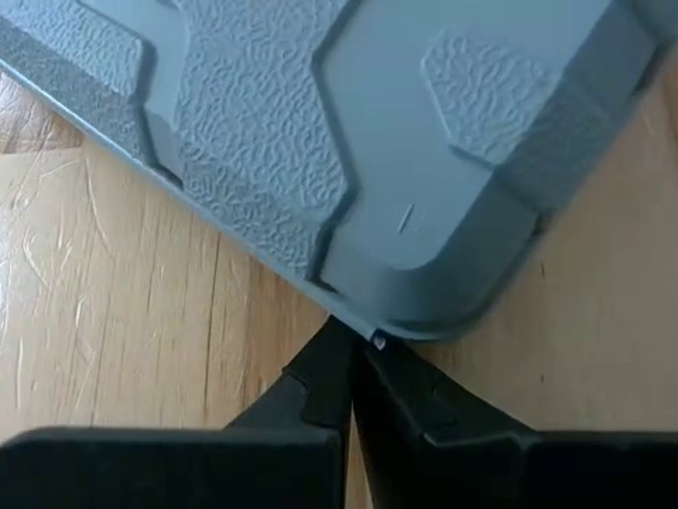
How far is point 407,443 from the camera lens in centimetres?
6.3

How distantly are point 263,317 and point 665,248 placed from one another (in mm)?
97

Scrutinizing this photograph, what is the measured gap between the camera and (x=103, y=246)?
126 mm

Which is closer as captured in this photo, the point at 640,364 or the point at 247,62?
the point at 247,62

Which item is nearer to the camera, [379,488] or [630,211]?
[379,488]

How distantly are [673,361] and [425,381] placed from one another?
6.5 centimetres

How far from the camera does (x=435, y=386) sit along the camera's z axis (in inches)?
2.80

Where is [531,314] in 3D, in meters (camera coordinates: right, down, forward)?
(0.044, 0.014, 0.109)

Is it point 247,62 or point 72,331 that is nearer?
point 247,62

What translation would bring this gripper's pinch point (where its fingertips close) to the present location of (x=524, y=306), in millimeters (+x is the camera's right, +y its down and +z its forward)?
(41, -8, 0)

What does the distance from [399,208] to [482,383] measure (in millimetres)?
60

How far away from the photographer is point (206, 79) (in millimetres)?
70

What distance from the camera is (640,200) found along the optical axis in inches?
4.56

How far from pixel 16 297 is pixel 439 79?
0.417ft

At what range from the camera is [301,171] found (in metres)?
0.065

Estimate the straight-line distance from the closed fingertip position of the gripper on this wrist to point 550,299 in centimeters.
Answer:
4.8

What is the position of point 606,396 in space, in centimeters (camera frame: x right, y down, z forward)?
(5.7, 3.0, 10.1)

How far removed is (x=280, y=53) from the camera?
0.220 feet

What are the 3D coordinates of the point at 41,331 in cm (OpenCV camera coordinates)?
(-8.2, 2.1, 11.9)

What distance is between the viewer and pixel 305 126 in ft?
0.214

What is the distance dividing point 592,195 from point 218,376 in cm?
10.3

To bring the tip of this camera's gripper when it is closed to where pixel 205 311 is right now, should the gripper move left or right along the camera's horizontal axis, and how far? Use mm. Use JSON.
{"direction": "left", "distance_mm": 37}

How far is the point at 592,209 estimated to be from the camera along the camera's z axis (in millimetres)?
117

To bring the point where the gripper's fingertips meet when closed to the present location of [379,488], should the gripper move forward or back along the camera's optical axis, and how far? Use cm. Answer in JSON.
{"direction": "back", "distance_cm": 3.1}
